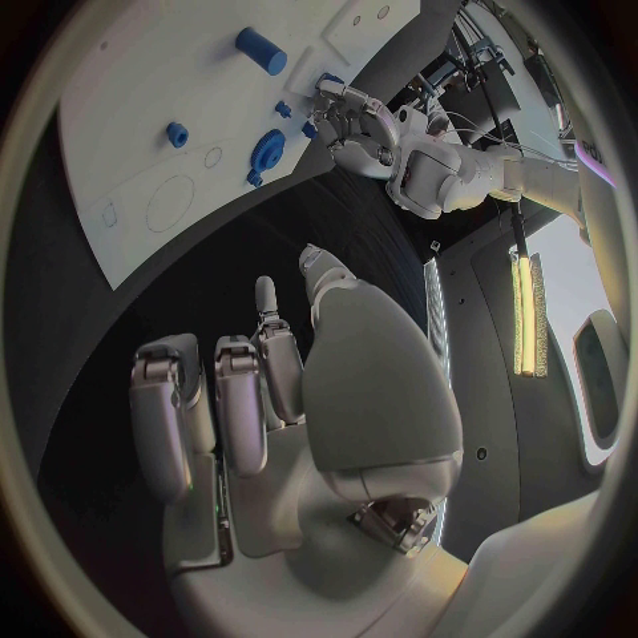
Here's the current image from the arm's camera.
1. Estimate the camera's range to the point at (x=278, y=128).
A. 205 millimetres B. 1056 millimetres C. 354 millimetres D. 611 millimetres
A.
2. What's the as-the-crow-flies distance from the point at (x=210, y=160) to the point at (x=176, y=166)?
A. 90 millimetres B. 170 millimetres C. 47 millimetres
C.
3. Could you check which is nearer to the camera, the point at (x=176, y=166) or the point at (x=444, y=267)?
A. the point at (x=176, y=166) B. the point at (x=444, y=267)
A.
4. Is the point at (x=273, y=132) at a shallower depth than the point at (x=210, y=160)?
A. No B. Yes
A.
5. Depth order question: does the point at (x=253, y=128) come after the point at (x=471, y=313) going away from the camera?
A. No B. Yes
A.
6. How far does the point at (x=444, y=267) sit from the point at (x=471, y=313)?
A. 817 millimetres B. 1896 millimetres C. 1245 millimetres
A.
